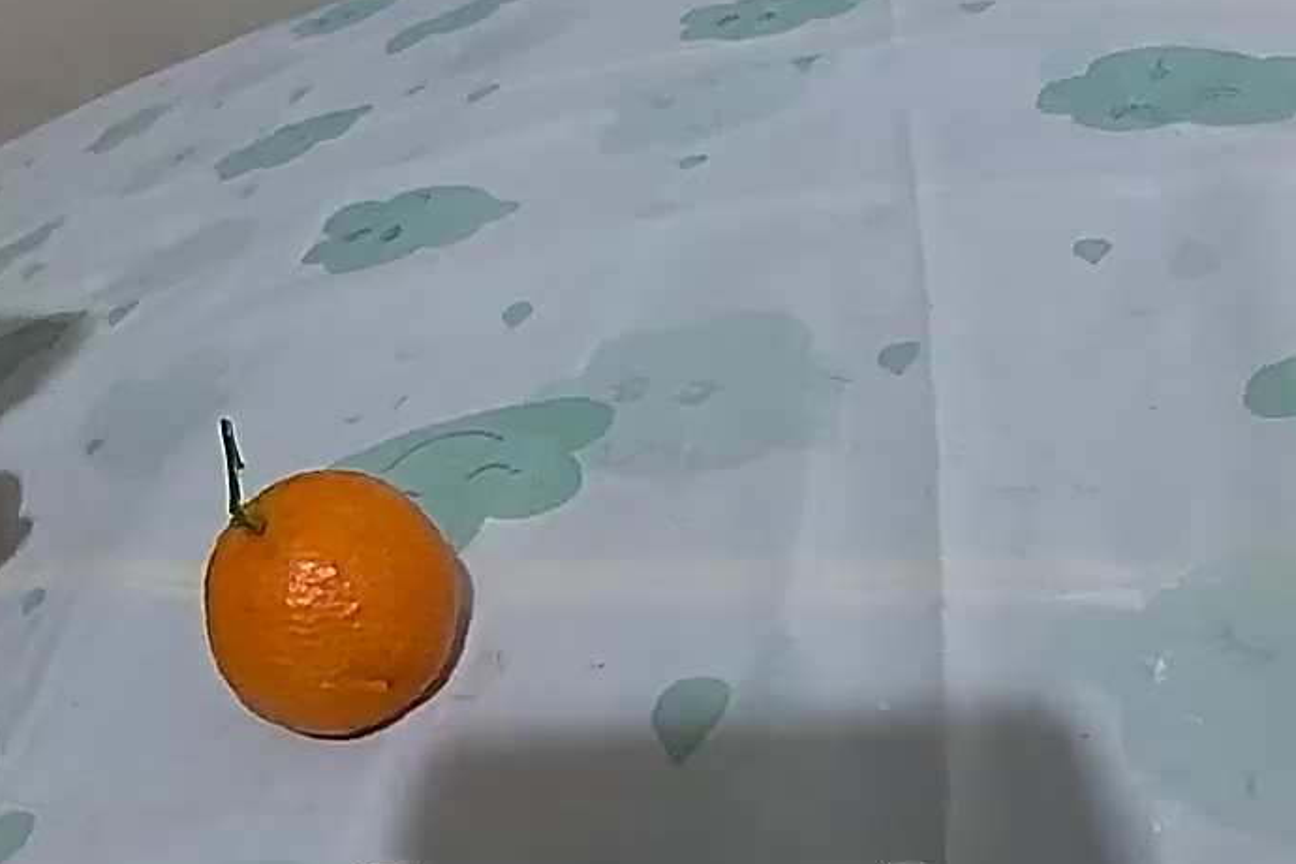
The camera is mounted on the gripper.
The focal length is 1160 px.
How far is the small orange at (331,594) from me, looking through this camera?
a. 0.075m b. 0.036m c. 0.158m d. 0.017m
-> c. 0.158m
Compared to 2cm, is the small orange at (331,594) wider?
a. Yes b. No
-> a. Yes
